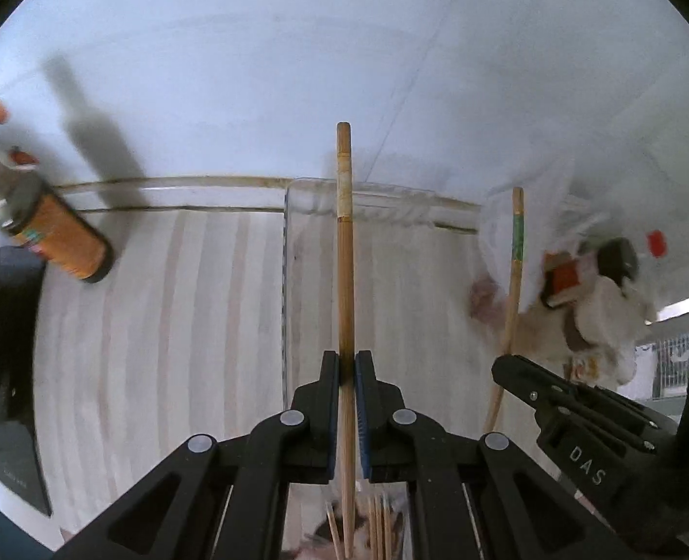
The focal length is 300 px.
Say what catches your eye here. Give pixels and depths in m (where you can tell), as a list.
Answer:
- clear tray (293, 223)
- pale band (344, 186)
- orange bottle (60, 238)
- striped cloth (172, 316): 0.291 m

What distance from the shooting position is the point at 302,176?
0.315m

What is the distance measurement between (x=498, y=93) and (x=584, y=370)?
466mm

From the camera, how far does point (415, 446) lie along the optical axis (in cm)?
6.5

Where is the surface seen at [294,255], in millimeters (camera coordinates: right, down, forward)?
(-58, -28, 337)

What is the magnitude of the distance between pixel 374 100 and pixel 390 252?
191 millimetres

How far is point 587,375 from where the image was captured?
14.76 inches

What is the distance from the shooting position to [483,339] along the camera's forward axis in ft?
1.167

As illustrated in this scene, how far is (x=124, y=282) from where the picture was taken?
28.6cm

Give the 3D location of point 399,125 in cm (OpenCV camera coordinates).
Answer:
(5.0, -14.0, 24.1)

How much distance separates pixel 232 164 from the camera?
11.23 inches

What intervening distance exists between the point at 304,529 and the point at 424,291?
0.324m

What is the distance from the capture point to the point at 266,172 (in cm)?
30.4

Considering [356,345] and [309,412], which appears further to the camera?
[356,345]

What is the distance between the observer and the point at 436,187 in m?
0.332

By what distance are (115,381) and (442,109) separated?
17.29 inches

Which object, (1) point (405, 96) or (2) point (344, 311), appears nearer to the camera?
(2) point (344, 311)

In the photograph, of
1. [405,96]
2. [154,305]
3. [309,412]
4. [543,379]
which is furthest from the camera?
[154,305]
